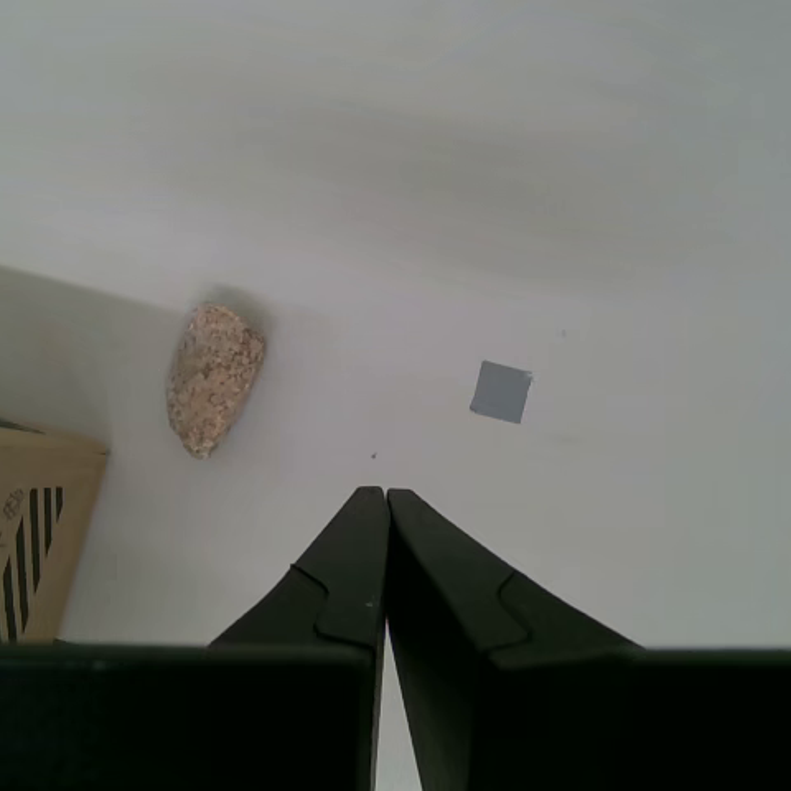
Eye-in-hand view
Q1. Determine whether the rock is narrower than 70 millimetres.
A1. yes

